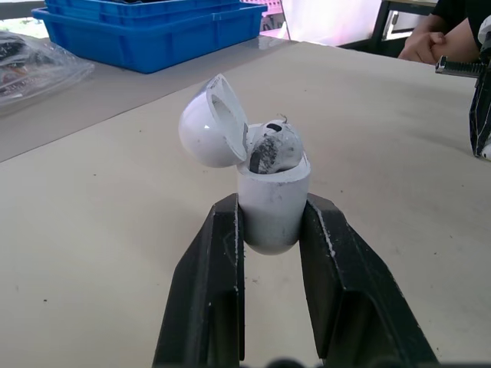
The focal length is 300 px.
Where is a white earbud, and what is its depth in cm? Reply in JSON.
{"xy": [277, 149], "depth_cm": 7.8}
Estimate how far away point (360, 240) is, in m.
0.071
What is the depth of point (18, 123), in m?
0.279
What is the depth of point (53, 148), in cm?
24.7
